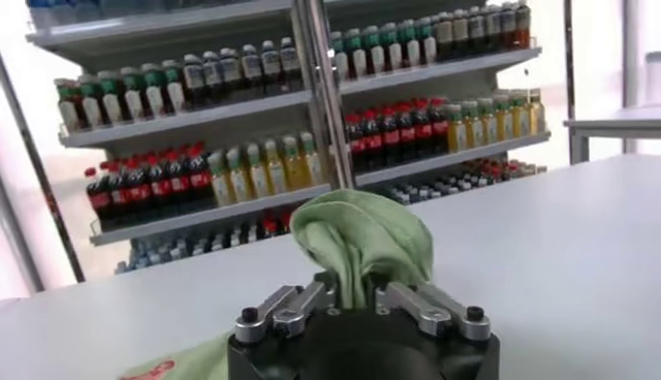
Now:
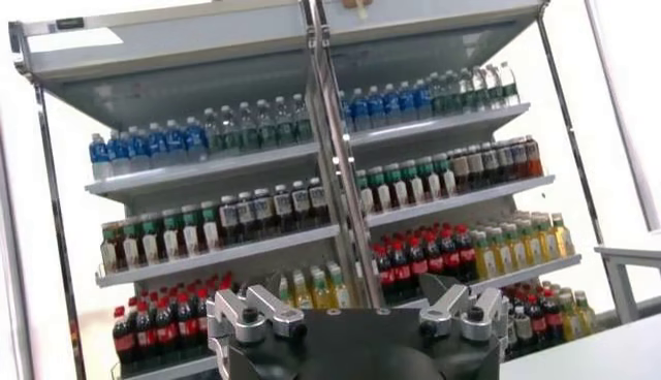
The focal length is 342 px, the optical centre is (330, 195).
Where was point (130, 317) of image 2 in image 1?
[103, 179]
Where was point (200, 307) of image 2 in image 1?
[172, 169]
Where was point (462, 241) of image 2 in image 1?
[436, 113]
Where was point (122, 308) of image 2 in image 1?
[93, 169]
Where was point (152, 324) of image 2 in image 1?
[125, 185]
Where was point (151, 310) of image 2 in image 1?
[123, 173]
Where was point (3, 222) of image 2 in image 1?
out of view
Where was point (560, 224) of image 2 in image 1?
[536, 100]
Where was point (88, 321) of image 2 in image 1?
[66, 190]
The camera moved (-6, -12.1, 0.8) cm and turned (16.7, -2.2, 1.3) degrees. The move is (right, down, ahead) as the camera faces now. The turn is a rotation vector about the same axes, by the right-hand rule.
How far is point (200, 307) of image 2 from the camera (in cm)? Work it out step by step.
In image 1: (172, 169)
Lens distortion: small
Corrected for the turn = (172, 169) rotated by (-16.7, 2.2, -1.3) degrees = (185, 273)
Shift in y = 273 − 307 = -34 px
Pixels from centre = 273 − 195 = 78 px
Depth = (focal length × move down − pixels from centre × move ahead) ÷ shift = (342 × (-12.1) − 78 × 0.8) ÷ (-34) = (-4138.2 − 62.4) ÷ (-34) = -4200.6 ÷ (-34) = 123.5 cm
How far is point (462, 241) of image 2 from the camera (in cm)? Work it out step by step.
In image 1: (436, 113)
Lens distortion: small
Corrected for the turn = (436, 113) rotated by (-16.7, 2.2, -1.3) degrees = (447, 211)
Shift in y = 211 − 241 = -30 px
Pixels from centre = 211 − 195 = 16 px
Depth = (focal length × move down − pixels from centre × move ahead) ÷ shift = (342 × (-12.1) − 16 × 0.8) ÷ (-30) = (-4138.2 − 12.8) ÷ (-30) = -4151 ÷ (-30) = 138.4 cm
